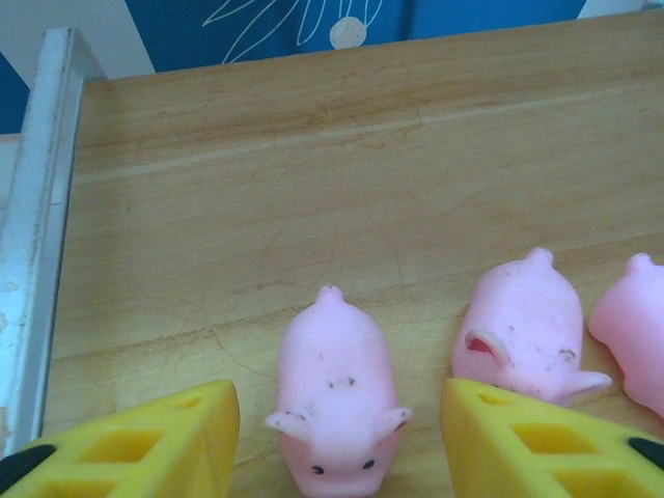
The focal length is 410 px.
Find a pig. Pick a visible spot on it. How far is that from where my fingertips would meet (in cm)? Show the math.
Where the fingertips would meet: at (339, 400), depth ≈ 9.4 cm
Pig: at (520, 339), depth ≈ 9.9 cm
Ahead = object depth − fingertip depth = 9.9 − 9.4 = 0.5 cm
Right of the fingertips ≈ 4.4 cm
Down from the fingertips ≈ -1.3 cm
Straight-line distance = √(ahead² + right² + down²) = √(0.5² + 4.4² + (-1.3)²) = 4.6 cm
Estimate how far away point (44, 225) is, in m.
0.117
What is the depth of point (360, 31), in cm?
38.4
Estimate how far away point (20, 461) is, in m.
0.060
